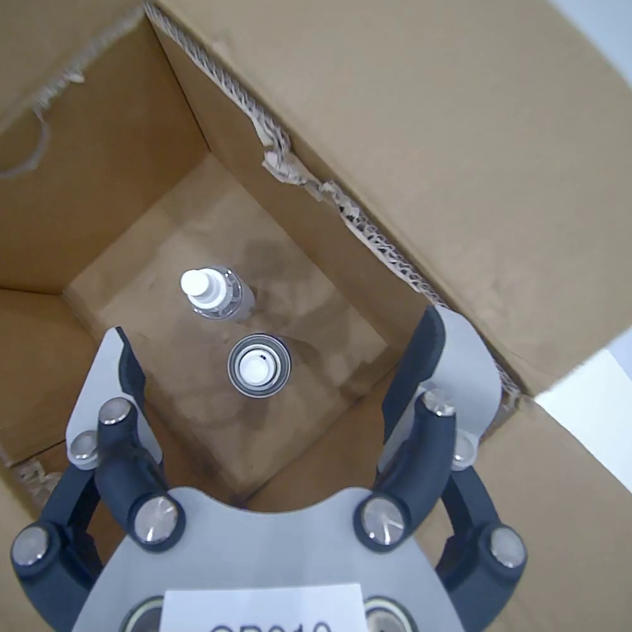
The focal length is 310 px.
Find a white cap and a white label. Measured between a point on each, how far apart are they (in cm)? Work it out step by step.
White cap: pixel (207, 288), depth: about 16.8 cm
White label: pixel (310, 607), depth: about 4.5 cm
Offset across the image: about 7.1 cm
Depth offset = 16.8 - 4.5 = 12.3 cm
Total distance = sqrt(offset across the image^2 + depth offset^2) = sqrt(7.1^2 + 12.3^2) = 14.2 cm
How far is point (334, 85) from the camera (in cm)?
14.4
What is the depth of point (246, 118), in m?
0.165
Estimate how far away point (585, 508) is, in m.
0.128
